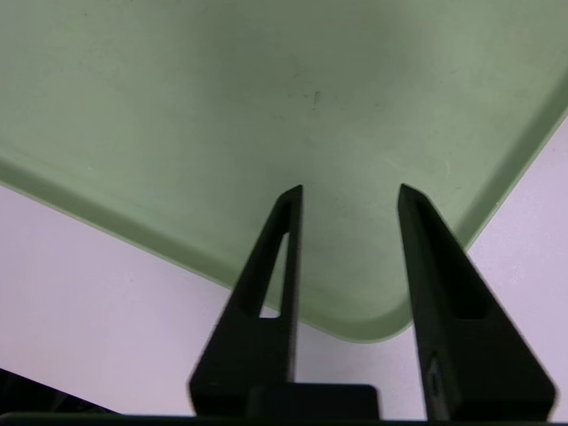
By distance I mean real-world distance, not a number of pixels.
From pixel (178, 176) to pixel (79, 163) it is 5 cm.
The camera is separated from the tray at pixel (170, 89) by 20 cm.
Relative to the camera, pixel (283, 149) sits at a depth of 20 cm.
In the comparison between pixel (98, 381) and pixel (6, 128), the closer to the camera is pixel (6, 128).
